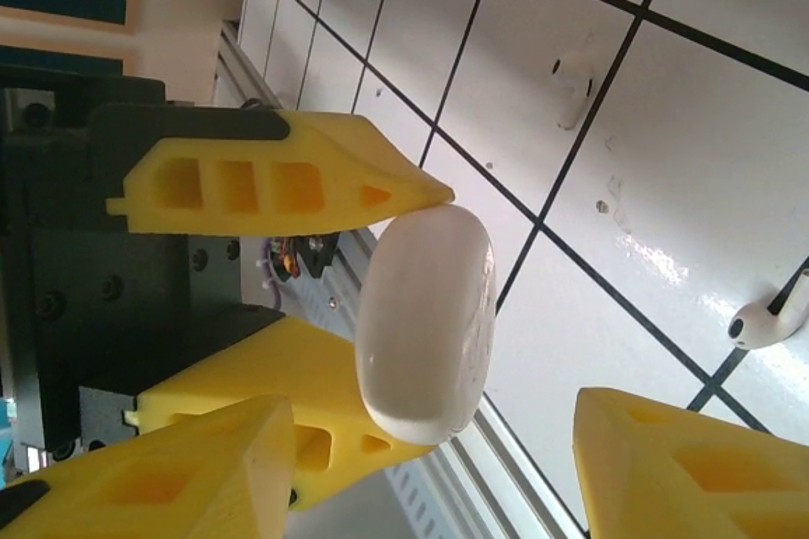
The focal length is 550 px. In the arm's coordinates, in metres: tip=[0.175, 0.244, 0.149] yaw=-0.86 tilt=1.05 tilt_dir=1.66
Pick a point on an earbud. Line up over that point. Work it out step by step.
Earbud: at (753, 329)
Where the gripper would land: (452, 415)
Error right in the picture ~ -0.007 m (measured parallel to the ground, though from here the point appears right of the landing spot)
Error up in the picture ~ 0.002 m
Picture right, in the arm's axes = (cos(yaw), sin(yaw)) = (cos(-0.86), sin(-0.86)) = (0.652, -0.758)
Picture up, in the arm's axes = (-sin(yaw), cos(yaw)) = (0.758, 0.652)
Move = error right * picture right + error up * picture up = -0.007 * (0.652, -0.758) + 0.002 * (0.758, 0.652) = (-0.003, 0.007) m
Goal = tip + move = (0.175, 0.244) + (-0.003, 0.007) = (0.172, 0.251) m
Distance to move = sqrt((-0.003)**2 + 0.007**2) = 0.008 m
Lined up before the move (within 0.02 m)? 0.008 < 0.02, so yes
